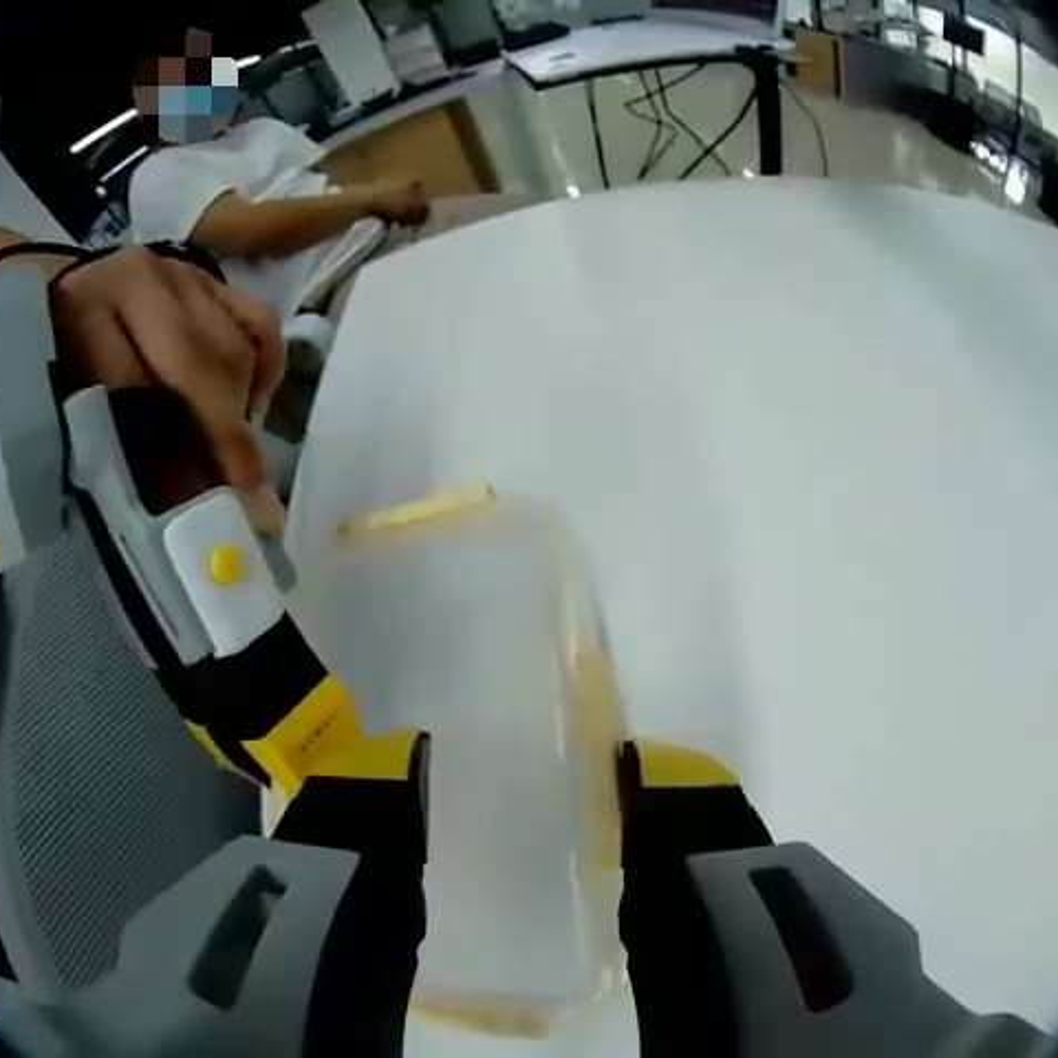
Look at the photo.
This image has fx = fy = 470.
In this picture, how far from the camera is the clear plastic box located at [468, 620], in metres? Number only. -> 0.216
